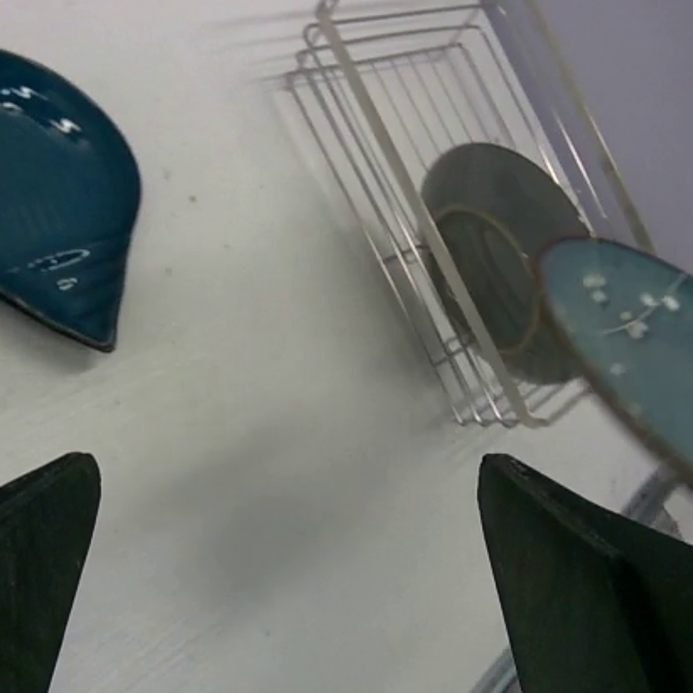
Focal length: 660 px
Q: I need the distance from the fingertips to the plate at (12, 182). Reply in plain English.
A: 36.9 cm from the fingertips.
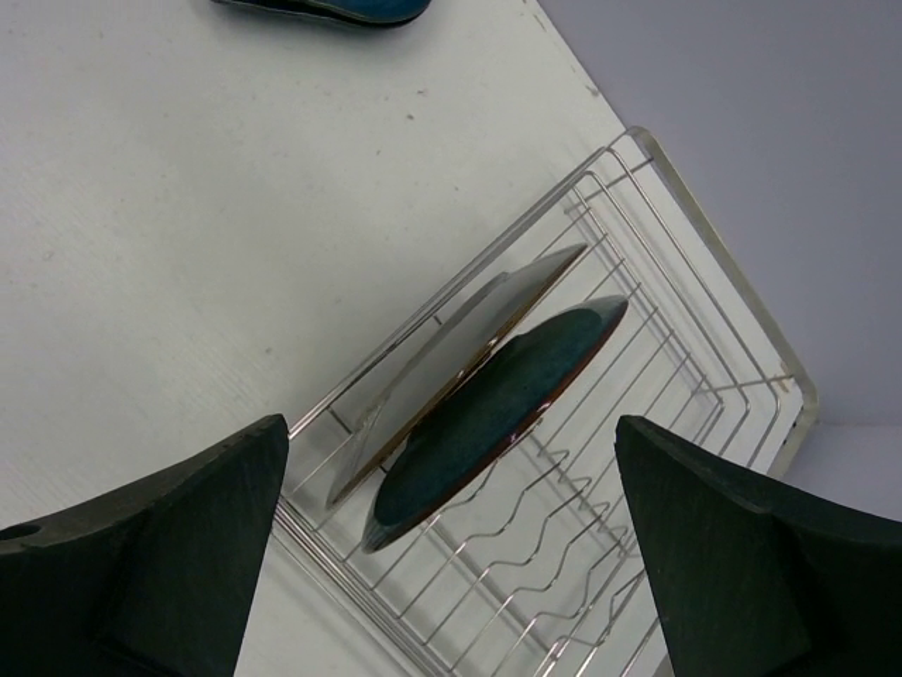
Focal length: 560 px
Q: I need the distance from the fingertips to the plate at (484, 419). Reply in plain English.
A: 10.0 cm from the fingertips.
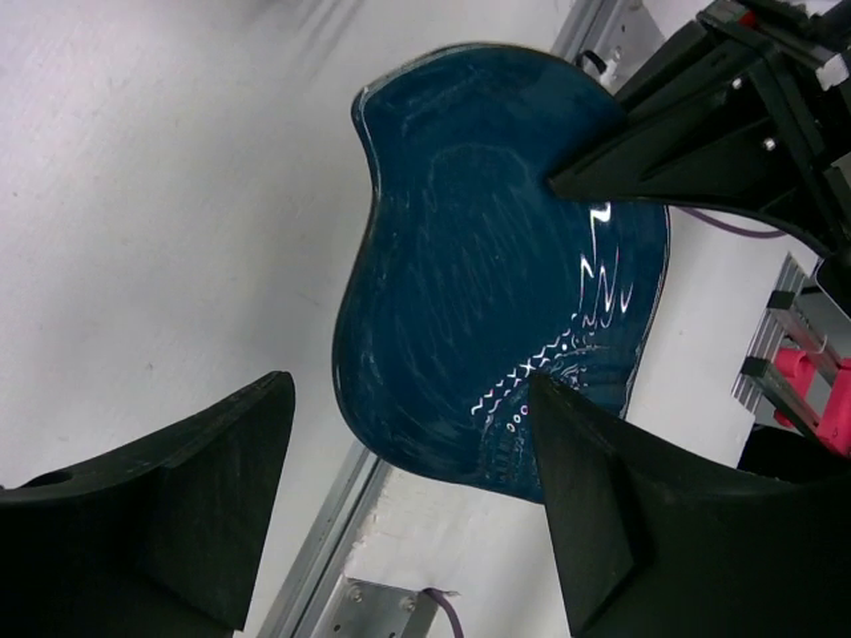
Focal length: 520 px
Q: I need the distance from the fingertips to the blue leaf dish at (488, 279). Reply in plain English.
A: 7.8 cm from the fingertips.
